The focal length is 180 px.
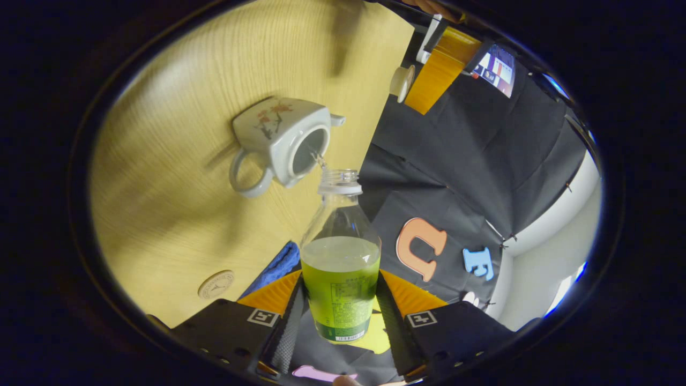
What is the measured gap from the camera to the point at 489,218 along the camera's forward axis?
28.54 inches

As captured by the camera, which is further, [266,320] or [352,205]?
[352,205]

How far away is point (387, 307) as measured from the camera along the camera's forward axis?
9.3 cm

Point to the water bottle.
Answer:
(340, 278)

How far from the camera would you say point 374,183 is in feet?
2.491

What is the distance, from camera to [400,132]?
2.591 ft

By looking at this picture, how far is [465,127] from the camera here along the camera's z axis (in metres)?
0.642

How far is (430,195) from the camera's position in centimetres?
73.9

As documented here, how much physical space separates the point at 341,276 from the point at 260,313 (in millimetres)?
54

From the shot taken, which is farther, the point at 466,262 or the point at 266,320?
the point at 466,262

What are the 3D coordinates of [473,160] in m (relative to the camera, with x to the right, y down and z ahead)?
(0.718, -0.305, 0.728)

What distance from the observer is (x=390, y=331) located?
0.077 meters

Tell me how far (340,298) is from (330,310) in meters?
0.018

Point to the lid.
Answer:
(401, 81)

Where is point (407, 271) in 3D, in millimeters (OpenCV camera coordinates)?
(266, 280, 638)

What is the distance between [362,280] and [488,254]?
3.067ft

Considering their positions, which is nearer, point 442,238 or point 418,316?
point 418,316

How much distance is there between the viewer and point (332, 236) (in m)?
0.107

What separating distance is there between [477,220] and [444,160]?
15.64 inches
